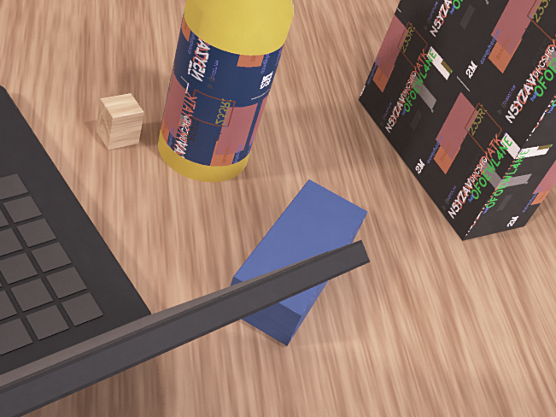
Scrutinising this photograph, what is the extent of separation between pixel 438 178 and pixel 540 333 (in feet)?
0.419

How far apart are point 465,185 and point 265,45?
0.582 feet

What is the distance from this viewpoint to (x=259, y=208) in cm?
50.8

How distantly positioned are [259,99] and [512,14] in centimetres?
16.3

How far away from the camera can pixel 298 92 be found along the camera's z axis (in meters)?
0.607

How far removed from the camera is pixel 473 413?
440 millimetres

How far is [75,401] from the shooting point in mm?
385

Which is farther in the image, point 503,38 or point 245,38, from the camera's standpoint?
point 503,38

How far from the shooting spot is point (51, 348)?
0.388 m

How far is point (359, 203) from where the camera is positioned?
53.6cm

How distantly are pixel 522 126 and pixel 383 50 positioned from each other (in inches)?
5.86

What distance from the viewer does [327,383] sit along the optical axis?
16.88 inches

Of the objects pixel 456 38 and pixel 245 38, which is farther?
pixel 456 38

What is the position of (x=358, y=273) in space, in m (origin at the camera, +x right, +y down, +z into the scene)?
(0.051, 0.042, 0.491)

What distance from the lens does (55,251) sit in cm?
42.7

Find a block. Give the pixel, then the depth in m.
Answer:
(295, 242), 0.453 m

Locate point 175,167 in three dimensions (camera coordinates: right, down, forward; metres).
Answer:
(-0.068, -0.027, 0.510)
